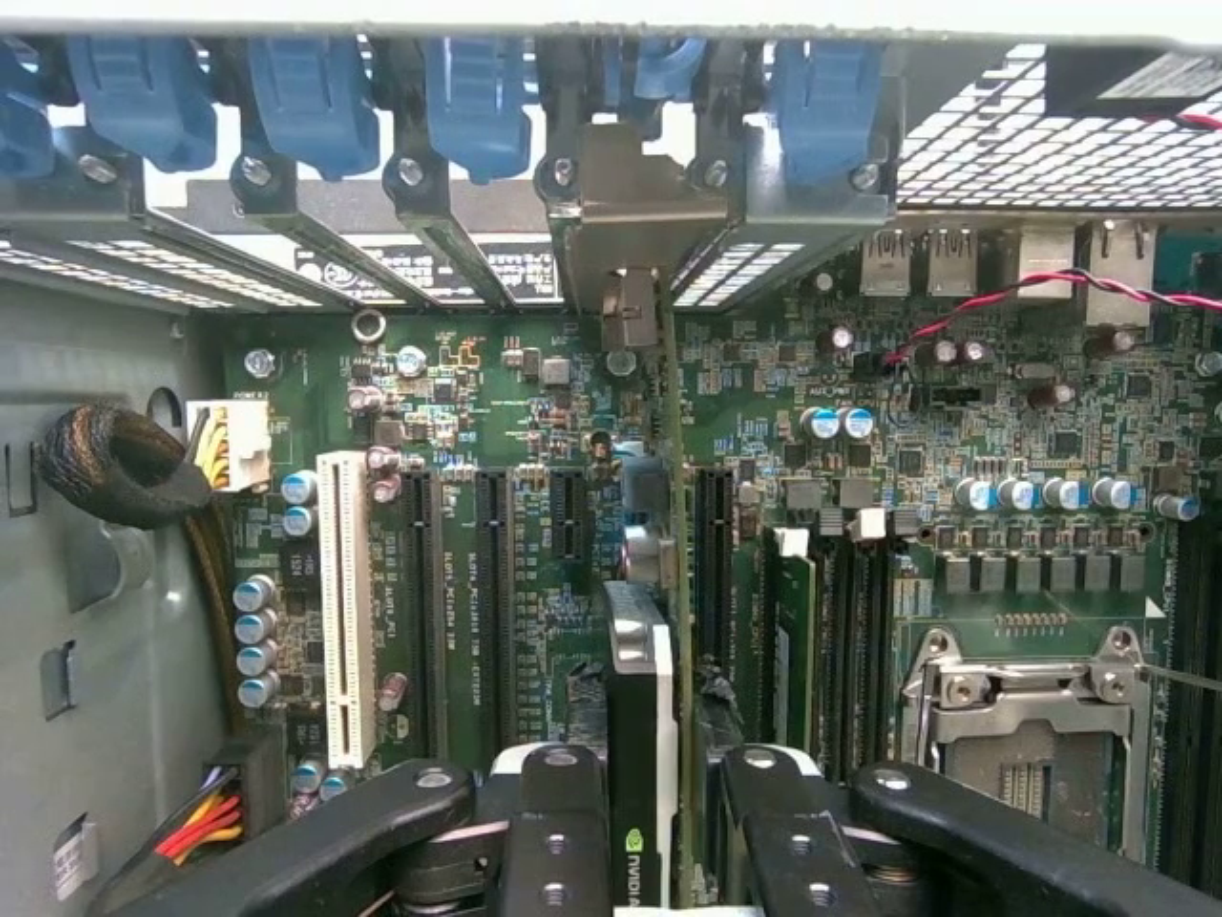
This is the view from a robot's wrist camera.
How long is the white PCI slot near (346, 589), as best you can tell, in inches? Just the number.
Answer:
3.4
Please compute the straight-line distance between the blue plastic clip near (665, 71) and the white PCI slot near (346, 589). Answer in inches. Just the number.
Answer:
6.3
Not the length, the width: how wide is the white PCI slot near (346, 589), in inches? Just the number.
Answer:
0.5
